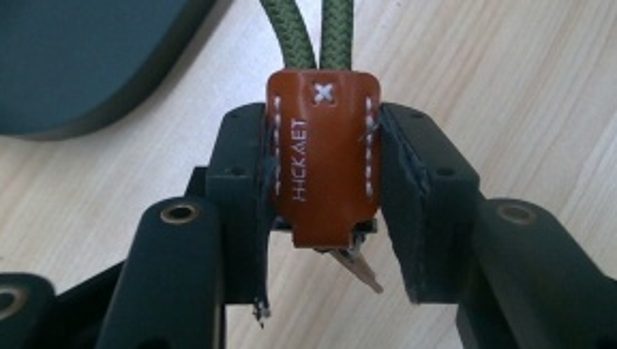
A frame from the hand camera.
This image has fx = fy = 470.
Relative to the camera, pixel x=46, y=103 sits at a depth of 0.230 meters.
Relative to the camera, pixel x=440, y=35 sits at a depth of 0.227 meters.
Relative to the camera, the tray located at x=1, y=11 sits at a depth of 0.232 meters.
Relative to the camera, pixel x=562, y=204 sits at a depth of 0.224 meters.
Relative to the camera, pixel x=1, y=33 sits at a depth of 0.232 meters.
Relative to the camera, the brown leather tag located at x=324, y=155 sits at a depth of 0.092 meters.
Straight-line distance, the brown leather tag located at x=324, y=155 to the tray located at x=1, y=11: 0.231 meters.
